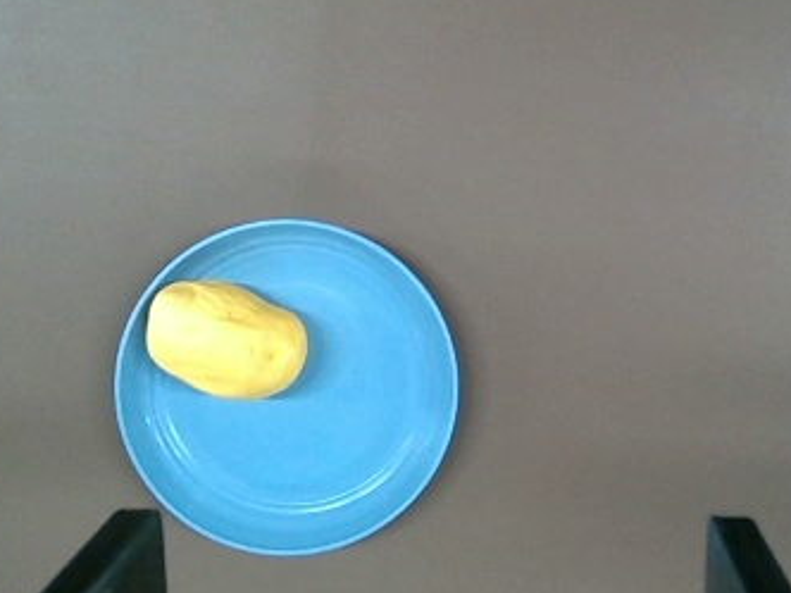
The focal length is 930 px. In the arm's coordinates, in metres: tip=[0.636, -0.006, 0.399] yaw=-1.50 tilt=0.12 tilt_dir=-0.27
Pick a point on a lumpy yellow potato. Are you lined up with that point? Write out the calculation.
Lumpy yellow potato: pixel (220, 339)
Where the gripper would land: (454, 296)
Offset right in the picture ≈ -0.127 m
Offset up in the picture ≈ -0.016 m
Picture right, in the arm's axes = (cos(yaw), sin(yaw)) = (cos(-1.50), sin(-1.50)) = (0.071, -0.997)
Picture up, in the arm's axes = (-sin(yaw), cos(yaw)) = (0.997, 0.071)
Move = offset right * picture right + offset up * picture up = -0.127 * (0.071, -0.997) + (-0.016) * (0.997, 0.071) = (-0.025, 0.125) m
Goal = tip + move = (0.636, -0.006) + (-0.025, 0.125) = (0.611, 0.119) m
Length of the move = sqrt((-0.025)^2 + 0.125^2) = 0.127 m
Lined up (within 0.02 m)? 0.127 >= 0.02, so no
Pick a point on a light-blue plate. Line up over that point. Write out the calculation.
Light-blue plate: pixel (310, 470)
Where the gripper would land: (454, 296)
Offset right in the picture ≈ -0.088 m
Offset up in the picture ≈ -0.103 m
Picture right, in the arm's axes = (cos(yaw), sin(yaw)) = (cos(-1.50), sin(-1.50)) = (0.071, -0.997)
Picture up, in the arm's axes = (-sin(yaw), cos(yaw)) = (0.997, 0.071)
Move = offset right * picture right + offset up * picture up = -0.088 * (0.071, -0.997) + (-0.103) * (0.997, 0.071) = (-0.109, 0.080) m
Goal = tip + move = (0.636, -0.006) + (-0.109, 0.080) = (0.527, 0.074) m
Length of the move = sqrt((-0.109)^2 + 0.080^2) = 0.135 m
Lined up before the move (within 0.02 m)? 0.135 >= 0.02, so no
